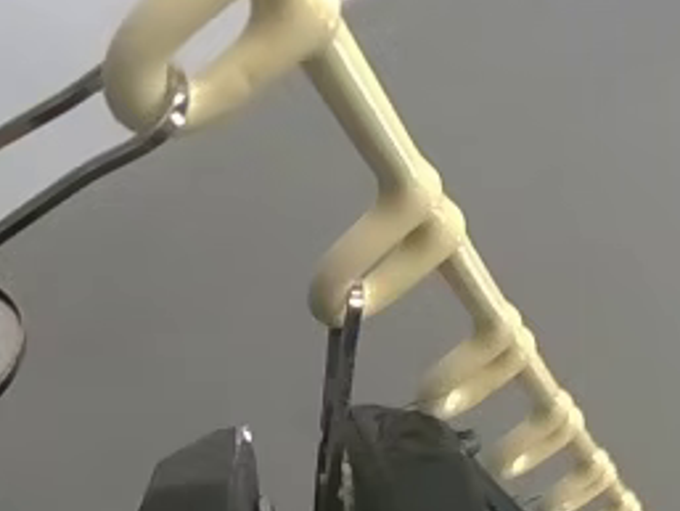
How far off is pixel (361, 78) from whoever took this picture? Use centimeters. roughly 13.5cm
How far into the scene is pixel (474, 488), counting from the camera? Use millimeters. roughly 80mm
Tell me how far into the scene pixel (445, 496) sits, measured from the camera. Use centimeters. roughly 7.8cm
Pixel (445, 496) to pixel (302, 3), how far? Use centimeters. roughly 5.2cm
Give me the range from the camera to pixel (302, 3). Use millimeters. roughly 106mm
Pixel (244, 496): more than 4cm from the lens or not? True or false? true
